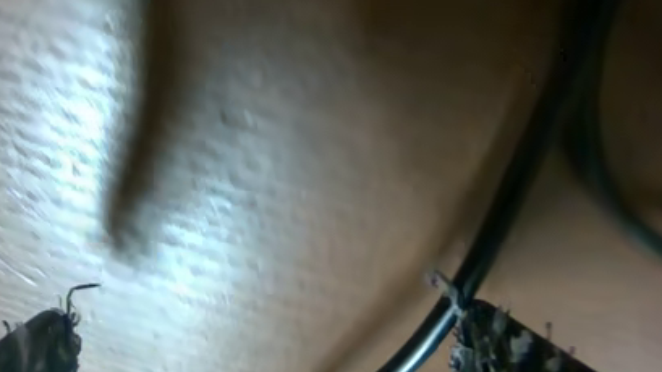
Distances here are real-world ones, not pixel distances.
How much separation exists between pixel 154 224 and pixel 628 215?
0.296 ft

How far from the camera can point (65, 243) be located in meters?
0.103

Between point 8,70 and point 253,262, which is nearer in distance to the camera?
point 8,70

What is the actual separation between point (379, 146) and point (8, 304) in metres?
0.090

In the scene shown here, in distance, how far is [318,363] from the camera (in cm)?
12.6

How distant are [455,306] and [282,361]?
0.136ft

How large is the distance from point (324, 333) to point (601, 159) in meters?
0.065

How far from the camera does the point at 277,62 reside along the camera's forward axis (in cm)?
8.5

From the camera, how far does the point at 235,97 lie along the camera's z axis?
8.8cm

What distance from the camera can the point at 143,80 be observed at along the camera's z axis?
0.085 m

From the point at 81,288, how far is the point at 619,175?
4.27 inches

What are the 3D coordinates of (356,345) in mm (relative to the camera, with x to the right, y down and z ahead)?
(5, 36, 123)

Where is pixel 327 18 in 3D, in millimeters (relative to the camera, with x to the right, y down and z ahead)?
(-1, -26, 82)

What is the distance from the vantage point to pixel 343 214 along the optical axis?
0.337 ft

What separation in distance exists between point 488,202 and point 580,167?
0.054ft

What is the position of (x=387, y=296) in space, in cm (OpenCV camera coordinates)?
(1.1, 2.3, 11.5)

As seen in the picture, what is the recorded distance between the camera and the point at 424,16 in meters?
0.083

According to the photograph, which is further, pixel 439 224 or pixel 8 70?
pixel 439 224

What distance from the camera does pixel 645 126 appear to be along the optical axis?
0.317 ft

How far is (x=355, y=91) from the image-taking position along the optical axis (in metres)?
0.089

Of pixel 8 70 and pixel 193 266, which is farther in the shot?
pixel 193 266
